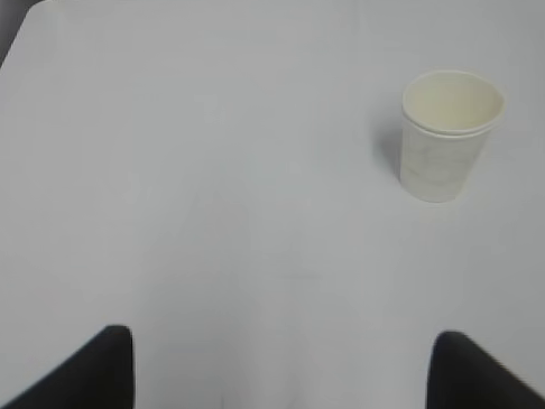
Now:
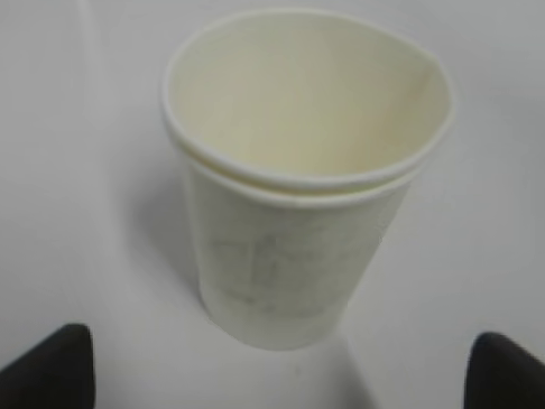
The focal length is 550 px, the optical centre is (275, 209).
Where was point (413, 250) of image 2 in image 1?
[497, 181]
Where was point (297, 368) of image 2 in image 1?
[431, 209]
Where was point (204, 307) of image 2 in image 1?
[400, 184]
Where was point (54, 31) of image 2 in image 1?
[352, 59]
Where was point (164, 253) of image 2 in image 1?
[388, 164]
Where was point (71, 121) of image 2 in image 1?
[357, 105]
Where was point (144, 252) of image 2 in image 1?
[380, 162]
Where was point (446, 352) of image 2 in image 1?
[494, 217]
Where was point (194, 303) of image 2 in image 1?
[397, 182]
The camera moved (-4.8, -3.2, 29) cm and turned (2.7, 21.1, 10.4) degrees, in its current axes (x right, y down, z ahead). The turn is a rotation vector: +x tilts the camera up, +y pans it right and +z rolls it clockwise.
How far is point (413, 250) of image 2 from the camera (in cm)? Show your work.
Match in image 1: (497, 181)
Lens distortion: small
Corrected for the turn = (497, 181) rotated by (-2.7, -21.1, -10.4) degrees = (279, 189)
Parallax in x = 279 − 413 = -134 px
Pixels from centre = 279 − 275 = 4 px
Depth = (focal length × move right − pixels from centre × move ahead) ÷ parallax = (550 × (-4.8) − 4 × 29) ÷ (-134) = (-2640 − 116) ÷ (-134) = -2756 ÷ (-134) = 20.6 cm
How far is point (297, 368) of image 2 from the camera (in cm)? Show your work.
Match in image 1: (431, 209)
Lens distortion: small
Corrected for the turn = (431, 209) rotated by (-2.7, -21.1, -10.4) degrees = (225, 226)
Parallax in y = 226 − 368 = -142 px
Pixels from centre = 226 − 209 = 17 px
Depth = (focal length × move down − pixels from centre × move ahead) ÷ parallax = (550 × (-3.2) − 17 × 29) ÷ (-142) = (-1760 − 493) ÷ (-142) = -2253 ÷ (-142) = 15.9 cm
